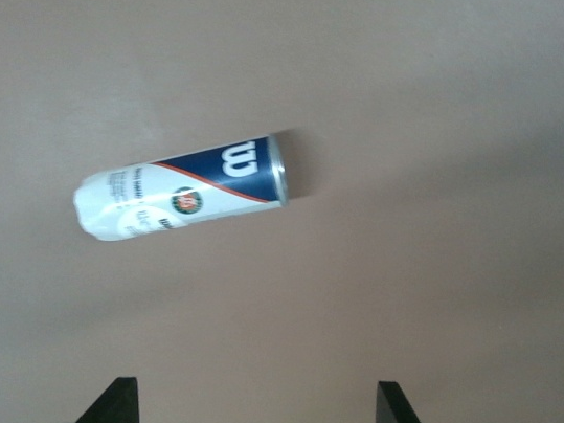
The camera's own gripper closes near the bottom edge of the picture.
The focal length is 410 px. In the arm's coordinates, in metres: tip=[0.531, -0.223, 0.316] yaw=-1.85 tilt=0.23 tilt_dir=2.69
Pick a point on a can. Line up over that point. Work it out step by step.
Can: at (179, 191)
Where the gripper would land: (285, 218)
Offset right in the image ≈ -0.099 m
Offset up in the image ≈ 0.045 m
Image right, in the arm's axes = (cos(yaw), sin(yaw)) = (cos(-1.85), sin(-1.85)) = (-0.276, -0.961)
Image up, in the arm's axes = (-sin(yaw), cos(yaw)) = (0.961, -0.276)
Move = offset right × image right + offset up × image up = -0.099 × (-0.276, -0.961) + 0.045 × (0.961, -0.276) = (0.071, 0.083) m
Goal = tip + move = (0.531, -0.223) + (0.071, 0.083) = (0.602, -0.140) m
Length of the move = √(0.071² + 0.083²) = 0.109 m
Lined up before the move (within 0.02 m)? 0.109 ≥ 0.02, so no
